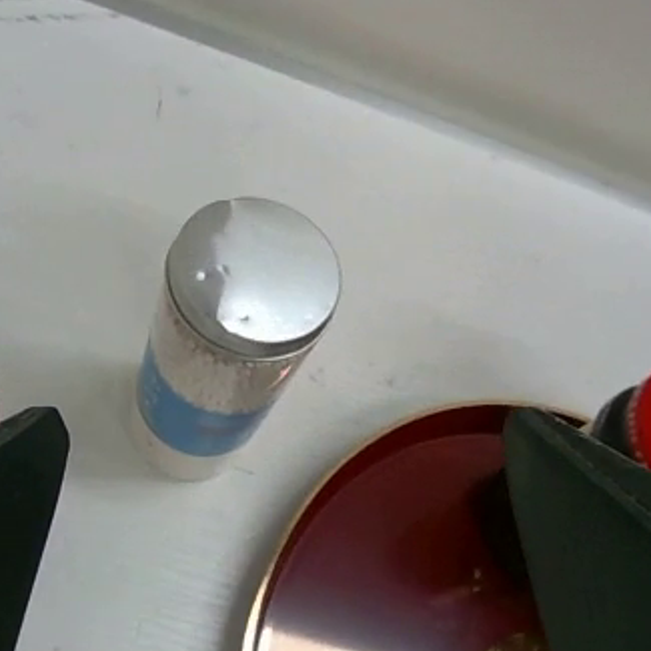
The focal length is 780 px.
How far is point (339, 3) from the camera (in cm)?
50.4
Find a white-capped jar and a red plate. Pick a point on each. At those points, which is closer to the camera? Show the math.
White-capped jar: at (251, 269), depth ~ 25.8 cm
Red plate: at (385, 597), depth ~ 37.2 cm
Compare the depths: 25.8 < 37.2
Answer: white-capped jar
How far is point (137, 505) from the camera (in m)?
0.36
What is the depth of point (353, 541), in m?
0.38
